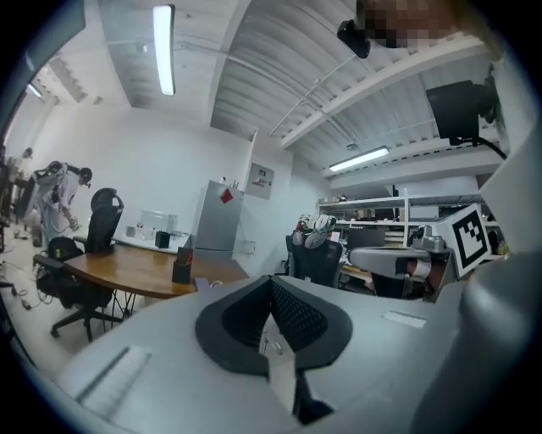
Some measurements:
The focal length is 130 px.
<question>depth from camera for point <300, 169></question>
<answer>2.99 metres</answer>
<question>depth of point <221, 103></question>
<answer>1.68 metres</answer>
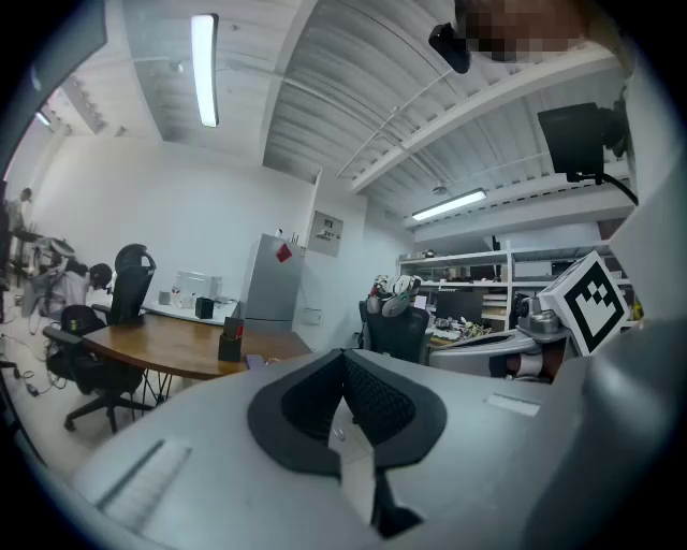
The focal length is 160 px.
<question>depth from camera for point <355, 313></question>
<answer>2.57 metres</answer>
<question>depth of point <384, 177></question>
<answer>2.35 metres</answer>
